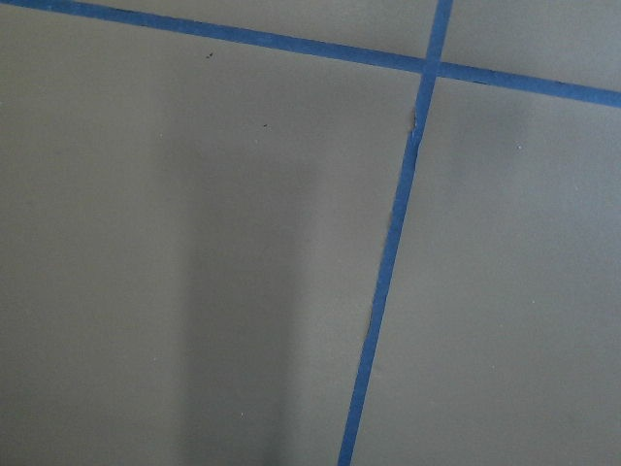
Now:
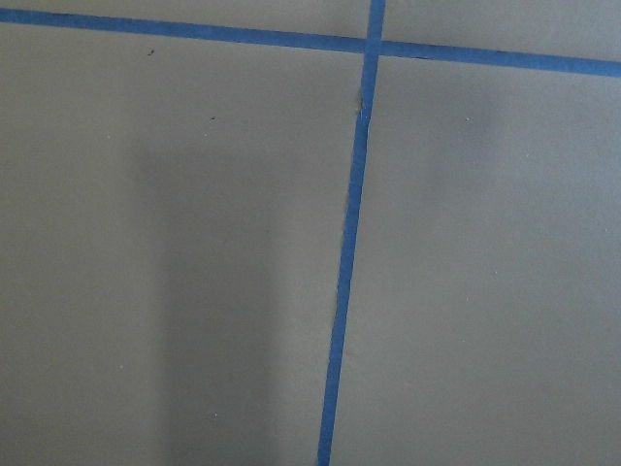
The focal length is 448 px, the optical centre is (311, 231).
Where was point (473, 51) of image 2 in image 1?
[532, 80]
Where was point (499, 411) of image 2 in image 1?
[521, 437]
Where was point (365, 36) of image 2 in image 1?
[424, 56]
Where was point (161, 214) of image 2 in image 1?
[205, 214]
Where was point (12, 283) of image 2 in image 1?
[54, 269]
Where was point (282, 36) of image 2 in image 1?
[341, 49]
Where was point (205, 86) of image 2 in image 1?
[260, 93]
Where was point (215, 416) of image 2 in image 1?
[241, 415]
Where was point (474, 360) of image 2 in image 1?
[502, 386]
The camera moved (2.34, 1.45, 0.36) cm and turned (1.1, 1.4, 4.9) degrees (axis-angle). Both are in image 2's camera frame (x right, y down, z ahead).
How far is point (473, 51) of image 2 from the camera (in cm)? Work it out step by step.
In image 1: (532, 80)
Lens distortion: small
Corrected for the turn = (532, 80) rotated by (-1.1, -1.4, -4.9) degrees = (504, 74)
Shift in x = 504 - 473 = 31 px
Pixels from centre = 504 - 311 = 193 px
Depth = (focal length * move right - pixels from centre * move ahead) / shift = (448 * 2.34 - 193 * 0.36) / 31 = (1048.32 - 69.48) / 31 = 978.84 / 31 = 31.6 cm
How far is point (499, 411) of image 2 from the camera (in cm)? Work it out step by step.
In image 1: (521, 437)
Lens distortion: small
Corrected for the turn = (521, 437) rotated by (-1.1, -1.4, -4.9) degrees = (527, 427)
Shift in x = 527 - 499 = 28 px
Pixels from centre = 527 - 311 = 216 px
Depth = (focal length * move right - pixels from centre * move ahead) / shift = (448 * 2.34 - 216 * 0.36) / 28 = (1048.32 - 77.76) / 28 = 970.56 / 28 = 34.7 cm
